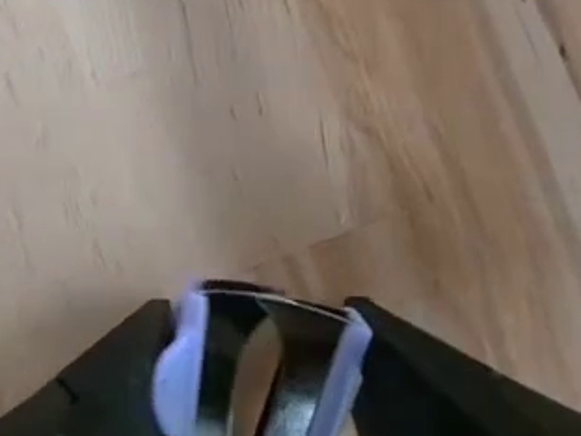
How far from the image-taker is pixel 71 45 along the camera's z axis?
0.115 meters

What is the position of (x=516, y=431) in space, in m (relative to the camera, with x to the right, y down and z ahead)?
(0.023, 0.022, 0.065)

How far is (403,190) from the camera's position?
0.121m

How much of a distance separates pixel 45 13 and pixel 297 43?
0.051 meters

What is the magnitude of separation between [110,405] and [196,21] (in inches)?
3.18

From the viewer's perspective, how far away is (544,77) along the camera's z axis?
0.415 feet

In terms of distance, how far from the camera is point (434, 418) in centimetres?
7.4

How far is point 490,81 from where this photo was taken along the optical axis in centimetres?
12.5

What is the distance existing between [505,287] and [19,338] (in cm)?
9.4

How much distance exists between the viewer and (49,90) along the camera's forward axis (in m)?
0.114

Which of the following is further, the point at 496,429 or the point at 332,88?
the point at 332,88

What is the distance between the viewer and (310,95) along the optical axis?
0.120 meters

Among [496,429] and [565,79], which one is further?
[565,79]

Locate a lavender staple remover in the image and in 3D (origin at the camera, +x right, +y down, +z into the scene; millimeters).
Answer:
[250,377], at (-6, 25, 94)

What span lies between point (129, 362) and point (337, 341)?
0.034 m

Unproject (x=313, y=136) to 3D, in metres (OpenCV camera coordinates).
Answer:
(0.004, -0.016, 0.120)

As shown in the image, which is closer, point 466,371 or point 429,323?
point 466,371

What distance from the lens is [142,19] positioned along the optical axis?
0.117 meters
